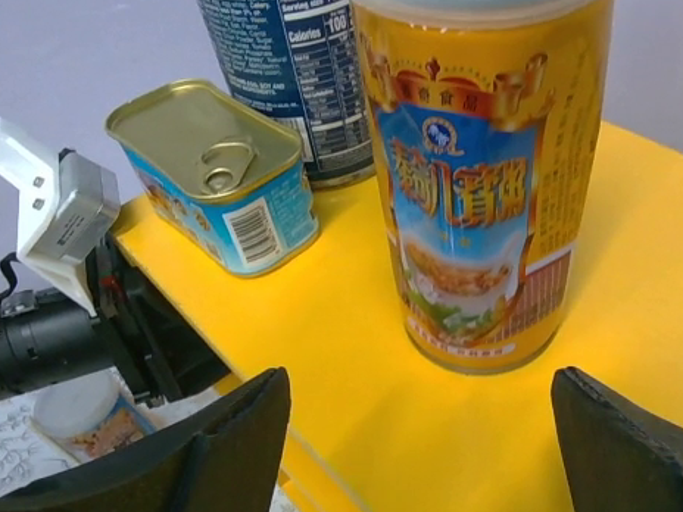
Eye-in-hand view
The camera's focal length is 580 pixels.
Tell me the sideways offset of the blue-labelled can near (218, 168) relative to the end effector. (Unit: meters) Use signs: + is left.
0.085
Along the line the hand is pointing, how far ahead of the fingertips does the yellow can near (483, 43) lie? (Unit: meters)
0.042
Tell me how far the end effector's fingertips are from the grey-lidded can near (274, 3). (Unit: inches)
6.7
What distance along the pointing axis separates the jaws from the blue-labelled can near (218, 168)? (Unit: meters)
0.116
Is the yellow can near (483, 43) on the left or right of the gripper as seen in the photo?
right
